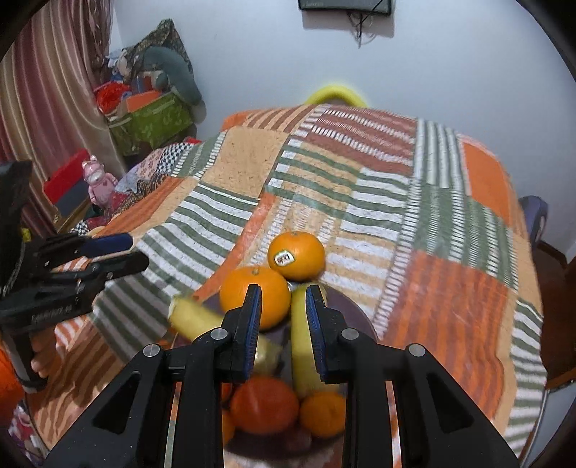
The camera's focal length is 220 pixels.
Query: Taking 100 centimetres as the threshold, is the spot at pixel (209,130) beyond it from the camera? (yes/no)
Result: Yes
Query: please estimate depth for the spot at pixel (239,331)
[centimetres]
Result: 8.1 centimetres
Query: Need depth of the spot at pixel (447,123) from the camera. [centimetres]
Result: 73.2 centimetres
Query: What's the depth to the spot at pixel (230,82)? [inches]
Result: 41.3 inches
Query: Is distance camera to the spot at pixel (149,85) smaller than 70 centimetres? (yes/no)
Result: No
